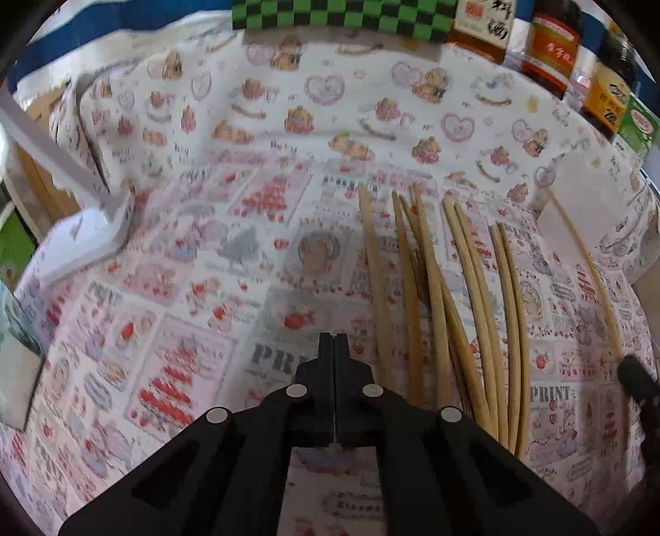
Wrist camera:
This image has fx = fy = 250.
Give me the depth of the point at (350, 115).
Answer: Close to 20.6 cm.
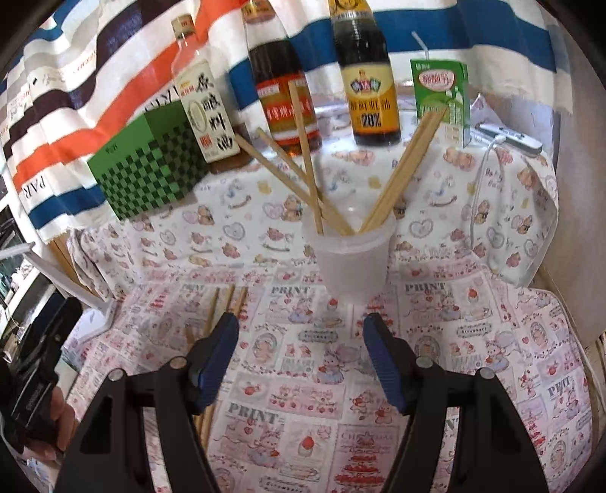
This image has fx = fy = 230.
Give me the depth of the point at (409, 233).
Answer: Close to 29.0 cm.
